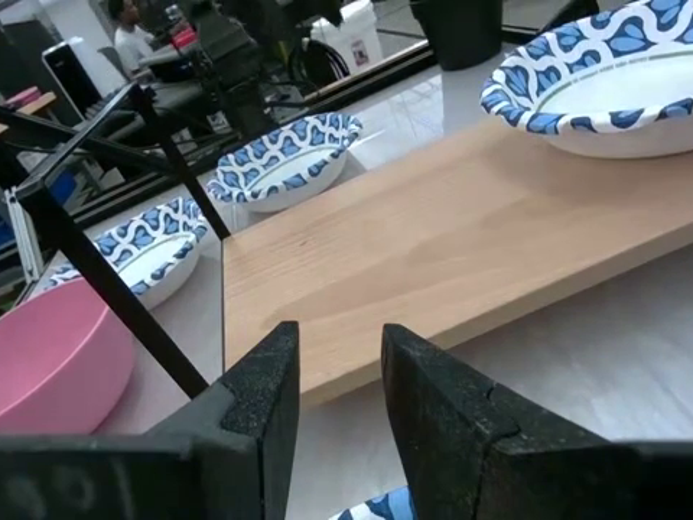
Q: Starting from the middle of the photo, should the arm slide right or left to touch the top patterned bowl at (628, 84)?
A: right
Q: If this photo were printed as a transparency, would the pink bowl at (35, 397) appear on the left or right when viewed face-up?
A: left
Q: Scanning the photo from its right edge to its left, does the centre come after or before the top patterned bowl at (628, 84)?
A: after
